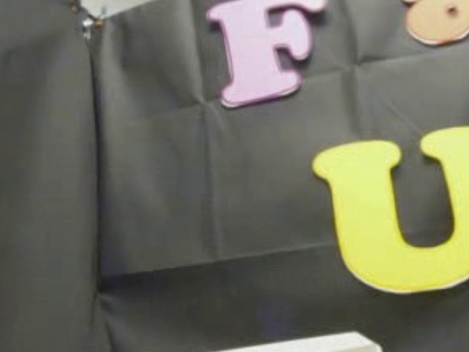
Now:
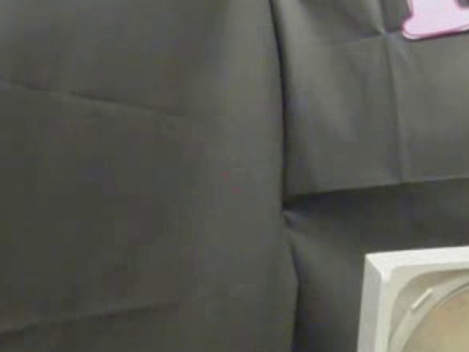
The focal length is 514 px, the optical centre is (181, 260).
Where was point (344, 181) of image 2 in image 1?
[157, 262]
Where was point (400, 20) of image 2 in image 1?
[220, 87]
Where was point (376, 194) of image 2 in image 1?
[190, 273]
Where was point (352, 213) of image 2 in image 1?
[167, 294]
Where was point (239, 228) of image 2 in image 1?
[47, 312]
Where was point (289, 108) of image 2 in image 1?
[103, 184]
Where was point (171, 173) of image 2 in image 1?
out of view
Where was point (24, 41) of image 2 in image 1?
out of view
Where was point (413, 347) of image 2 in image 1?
out of view
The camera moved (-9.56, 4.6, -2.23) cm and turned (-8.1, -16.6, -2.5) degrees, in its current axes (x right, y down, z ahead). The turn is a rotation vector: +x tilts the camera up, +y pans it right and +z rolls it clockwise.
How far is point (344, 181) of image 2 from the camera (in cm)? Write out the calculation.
Same point in image 1: (157, 262)
Lens distortion: too large to triangulate
Depth by eye ≈ 112.4 cm
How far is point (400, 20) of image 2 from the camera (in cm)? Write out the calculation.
Same point in image 1: (220, 87)
Lens distortion: too large to triangulate
Depth by eye ≈ 102.6 cm
